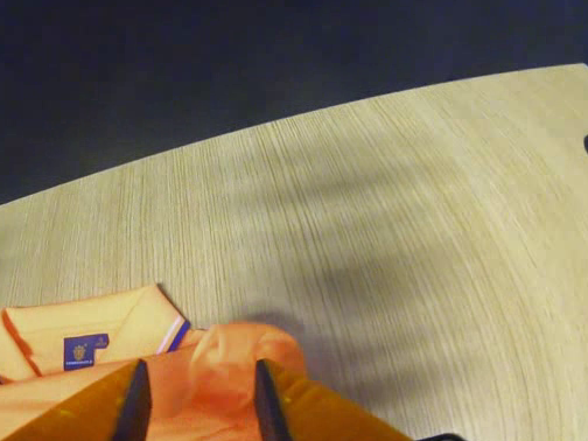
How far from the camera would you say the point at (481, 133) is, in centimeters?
Roughly 27.9 centimeters.

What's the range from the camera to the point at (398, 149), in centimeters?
Roughly 27.8 centimeters.

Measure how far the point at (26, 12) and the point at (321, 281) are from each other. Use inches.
Roughly 10.3 inches.

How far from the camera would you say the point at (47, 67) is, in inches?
Roughly 7.5 inches.

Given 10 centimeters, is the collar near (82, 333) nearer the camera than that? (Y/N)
N.

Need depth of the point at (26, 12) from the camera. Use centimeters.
Roughly 14.7 centimeters.

